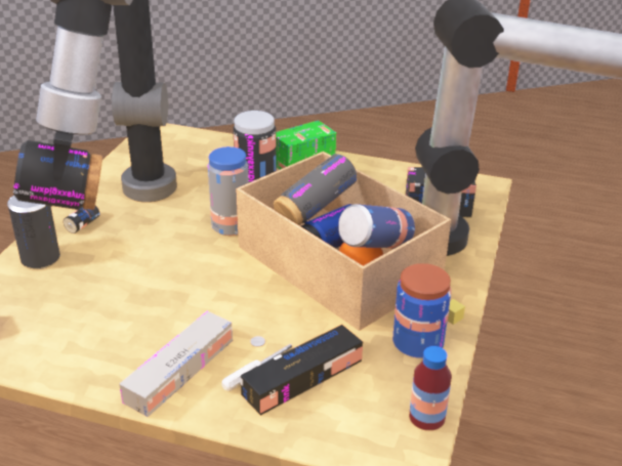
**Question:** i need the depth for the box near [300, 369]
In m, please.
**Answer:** 1.14 m

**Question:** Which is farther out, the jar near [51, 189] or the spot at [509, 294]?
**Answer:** The spot at [509, 294]

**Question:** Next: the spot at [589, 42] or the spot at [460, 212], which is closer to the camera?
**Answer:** The spot at [589, 42]

